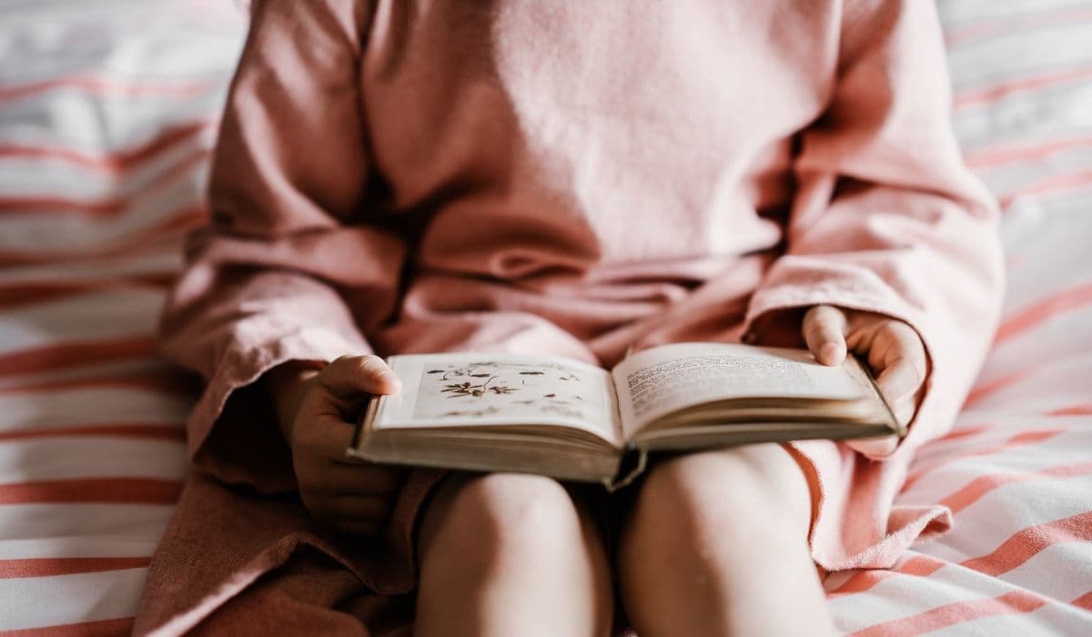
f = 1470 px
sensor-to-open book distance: 62 cm
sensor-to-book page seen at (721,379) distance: 61 cm
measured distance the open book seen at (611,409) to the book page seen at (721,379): 5 cm
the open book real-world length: 21 cm
